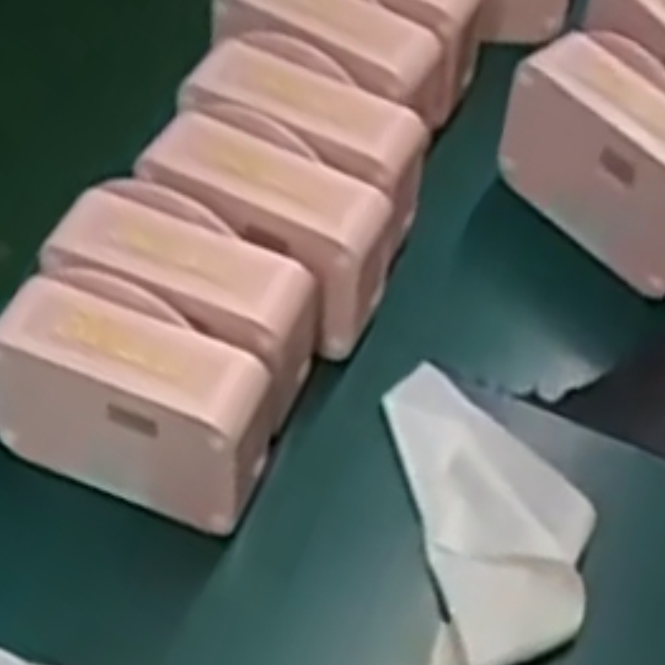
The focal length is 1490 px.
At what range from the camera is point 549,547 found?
69.4 centimetres

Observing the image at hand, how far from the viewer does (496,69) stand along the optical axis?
877 millimetres

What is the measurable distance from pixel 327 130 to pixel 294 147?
0.065ft

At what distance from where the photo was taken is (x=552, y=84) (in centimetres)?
77.3

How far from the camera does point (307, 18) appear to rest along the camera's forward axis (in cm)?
78.7

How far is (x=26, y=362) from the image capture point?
666 millimetres

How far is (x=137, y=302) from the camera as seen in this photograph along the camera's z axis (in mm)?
683

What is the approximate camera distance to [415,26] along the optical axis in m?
0.794

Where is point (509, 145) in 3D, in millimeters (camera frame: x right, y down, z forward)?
(99, -105, 826)

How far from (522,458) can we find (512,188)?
185 millimetres

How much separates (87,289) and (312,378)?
0.141 metres

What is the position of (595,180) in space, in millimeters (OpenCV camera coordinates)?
(141, -81, 788)

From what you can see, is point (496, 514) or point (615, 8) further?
point (615, 8)

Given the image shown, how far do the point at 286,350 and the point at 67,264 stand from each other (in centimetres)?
11.0

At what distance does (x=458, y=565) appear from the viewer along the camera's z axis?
0.705 metres

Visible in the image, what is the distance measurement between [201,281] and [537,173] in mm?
231

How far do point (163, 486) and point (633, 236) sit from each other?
0.281m

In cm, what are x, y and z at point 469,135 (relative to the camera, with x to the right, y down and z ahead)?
(8.2, -11.8, 88.5)

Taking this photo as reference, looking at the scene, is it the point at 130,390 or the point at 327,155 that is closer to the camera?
the point at 130,390

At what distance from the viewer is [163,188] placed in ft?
2.350

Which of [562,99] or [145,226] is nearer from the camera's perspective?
[145,226]
